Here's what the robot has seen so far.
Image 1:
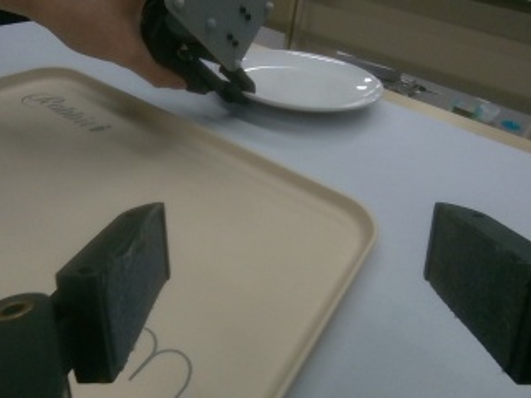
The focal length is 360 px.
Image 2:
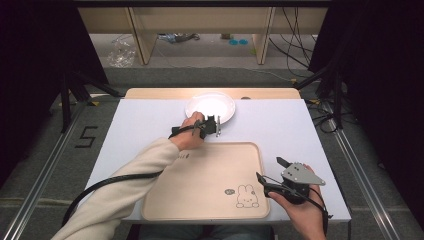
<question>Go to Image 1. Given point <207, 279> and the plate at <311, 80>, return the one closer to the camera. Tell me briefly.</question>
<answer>Between point <207, 279> and the plate at <311, 80>, the one more in the foreground is point <207, 279>.</answer>
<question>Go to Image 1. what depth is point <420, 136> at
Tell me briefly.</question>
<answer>The camera is separated from point <420, 136> by 15.2 inches.</answer>
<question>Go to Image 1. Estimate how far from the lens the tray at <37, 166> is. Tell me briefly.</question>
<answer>The camera is separated from the tray at <37, 166> by 10.5 inches.</answer>
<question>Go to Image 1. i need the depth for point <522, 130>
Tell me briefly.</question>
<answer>Seen from the camera, point <522, 130> lies at a depth of 78.1 inches.</answer>
